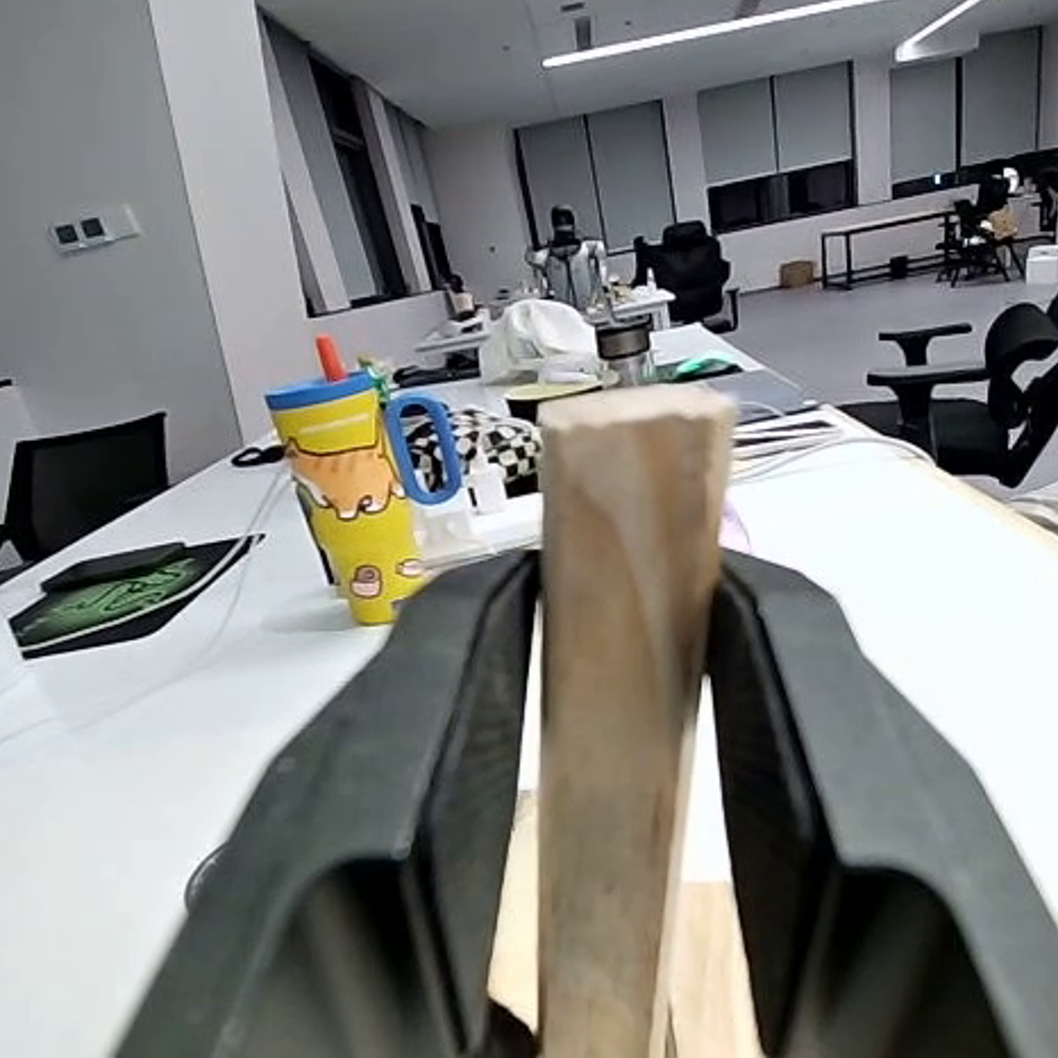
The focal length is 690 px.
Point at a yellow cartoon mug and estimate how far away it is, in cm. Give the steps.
Pixel: (348, 455)
Edges: (307, 515), (460, 464)
Apparent size = sqrt((460 - 307)^2 + (515 - 464)^2) = 161 px
True size: about 13.2 cm
Distance from the camera = focal length * true size / apparent size = 690 * 13.2 / 161 = 56.6 cm
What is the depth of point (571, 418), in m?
0.083
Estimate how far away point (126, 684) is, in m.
0.583
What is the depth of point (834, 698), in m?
0.065
